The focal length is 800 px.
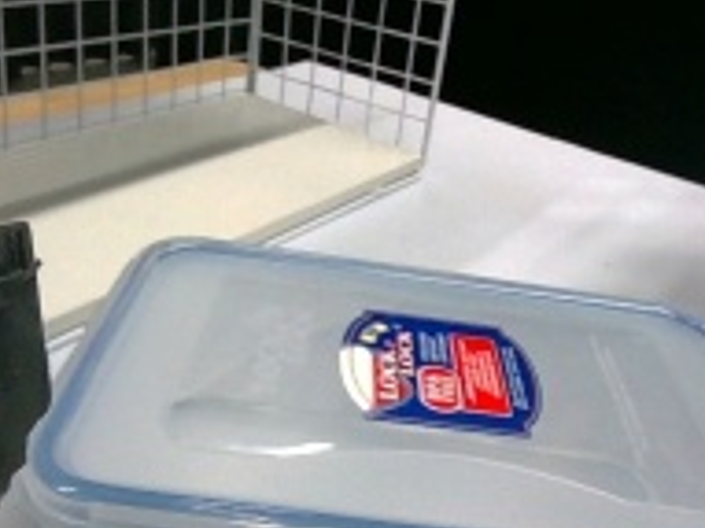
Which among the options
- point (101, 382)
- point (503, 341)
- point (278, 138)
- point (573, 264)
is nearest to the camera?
point (101, 382)

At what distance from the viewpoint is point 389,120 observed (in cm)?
62.0

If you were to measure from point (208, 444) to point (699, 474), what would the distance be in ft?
0.399

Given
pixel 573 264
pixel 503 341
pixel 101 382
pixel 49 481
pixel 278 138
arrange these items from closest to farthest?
1. pixel 49 481
2. pixel 101 382
3. pixel 503 341
4. pixel 573 264
5. pixel 278 138

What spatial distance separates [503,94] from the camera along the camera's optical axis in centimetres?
93.6

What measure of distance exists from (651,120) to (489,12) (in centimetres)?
22.3

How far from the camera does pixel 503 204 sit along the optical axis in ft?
1.682

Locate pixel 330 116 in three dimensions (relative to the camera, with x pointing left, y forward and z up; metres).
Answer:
(0.017, 0.615, 0.114)

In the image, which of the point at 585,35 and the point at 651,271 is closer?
the point at 651,271

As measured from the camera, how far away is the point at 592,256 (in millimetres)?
462

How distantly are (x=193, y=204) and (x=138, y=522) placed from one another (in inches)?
10.35

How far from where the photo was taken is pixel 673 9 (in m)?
0.806

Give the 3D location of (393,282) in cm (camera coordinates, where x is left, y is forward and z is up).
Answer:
(-1.3, 26.4, -0.6)

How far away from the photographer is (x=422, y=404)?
209 millimetres

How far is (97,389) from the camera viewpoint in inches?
7.94

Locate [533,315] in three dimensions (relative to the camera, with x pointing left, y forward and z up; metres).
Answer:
(-0.058, 0.258, -0.016)

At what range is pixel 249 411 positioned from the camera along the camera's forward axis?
0.201 meters

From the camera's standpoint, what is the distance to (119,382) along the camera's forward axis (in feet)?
0.672

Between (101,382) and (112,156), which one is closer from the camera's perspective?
(101,382)

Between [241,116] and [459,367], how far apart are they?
1.223 feet

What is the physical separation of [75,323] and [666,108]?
0.705 meters

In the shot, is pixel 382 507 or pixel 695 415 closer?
pixel 382 507

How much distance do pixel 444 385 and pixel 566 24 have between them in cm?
74.9
